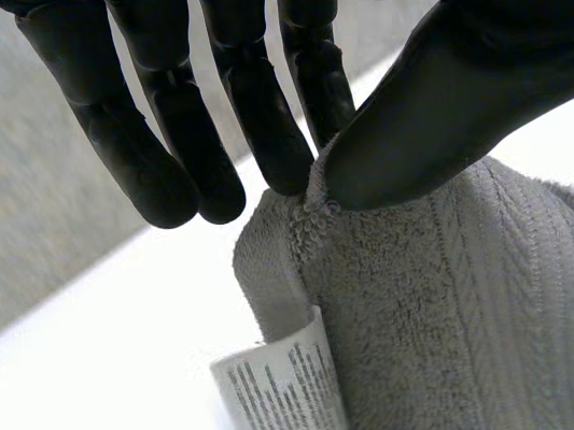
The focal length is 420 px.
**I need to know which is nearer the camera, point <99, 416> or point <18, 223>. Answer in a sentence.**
Point <99, 416> is closest.

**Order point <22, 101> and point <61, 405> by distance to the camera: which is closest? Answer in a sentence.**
Point <61, 405> is nearer the lens.

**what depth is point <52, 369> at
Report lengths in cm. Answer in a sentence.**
It's 45.5 cm away.

